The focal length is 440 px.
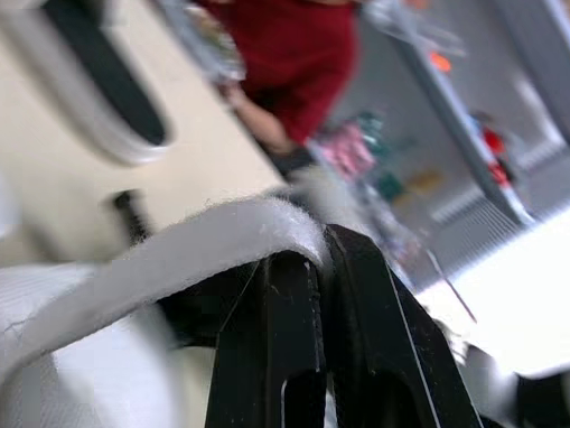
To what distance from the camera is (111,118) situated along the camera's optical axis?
0.28 meters

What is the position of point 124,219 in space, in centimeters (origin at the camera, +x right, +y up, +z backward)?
(-8.6, -0.3, -23.3)

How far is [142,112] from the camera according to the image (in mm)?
312

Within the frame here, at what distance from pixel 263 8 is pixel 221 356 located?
1015 mm

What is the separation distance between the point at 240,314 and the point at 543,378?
31.4cm

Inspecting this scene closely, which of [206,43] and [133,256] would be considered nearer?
[133,256]

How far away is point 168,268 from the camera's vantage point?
65mm

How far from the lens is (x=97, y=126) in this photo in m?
0.28

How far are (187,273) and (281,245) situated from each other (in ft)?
0.05

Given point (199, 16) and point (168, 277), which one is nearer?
point (168, 277)

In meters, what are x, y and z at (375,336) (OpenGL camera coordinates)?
(0.013, -0.017, -0.062)

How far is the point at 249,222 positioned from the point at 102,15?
32.9 centimetres

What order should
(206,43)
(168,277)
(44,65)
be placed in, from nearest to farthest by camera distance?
(168,277), (44,65), (206,43)

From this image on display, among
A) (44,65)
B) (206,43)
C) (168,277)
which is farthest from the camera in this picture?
(206,43)

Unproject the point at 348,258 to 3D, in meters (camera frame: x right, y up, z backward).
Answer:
(0.011, -0.007, -0.073)

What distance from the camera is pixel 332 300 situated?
0.240 ft

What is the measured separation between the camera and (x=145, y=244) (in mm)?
70

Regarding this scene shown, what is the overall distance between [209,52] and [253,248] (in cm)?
77.3

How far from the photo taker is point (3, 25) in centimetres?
26.0

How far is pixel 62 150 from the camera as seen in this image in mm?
250

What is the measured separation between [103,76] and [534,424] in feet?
1.18

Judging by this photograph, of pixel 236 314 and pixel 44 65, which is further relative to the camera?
pixel 44 65

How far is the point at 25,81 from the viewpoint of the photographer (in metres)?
0.25
